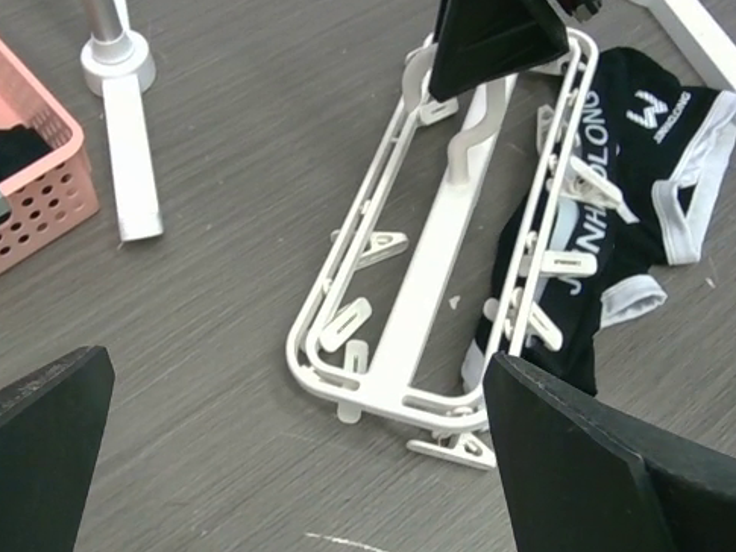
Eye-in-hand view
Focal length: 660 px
> Which one is less deep in the scene, the surface at [61, 284] or the surface at [40, 517]?
the surface at [40, 517]
> Between the surface at [355, 205] and the surface at [47, 508], what's closest to the camera?
the surface at [47, 508]
> Of the surface at [425, 26] and the surface at [468, 25], which is a longer way from the camera?
the surface at [425, 26]
> If you measured straight from the surface at [47, 508] to the surface at [425, 26] with a ruler, what would you get?
570 millimetres
> Does the gap between the lens and the surface at [663, 193] exceed 1000 millimetres?
no
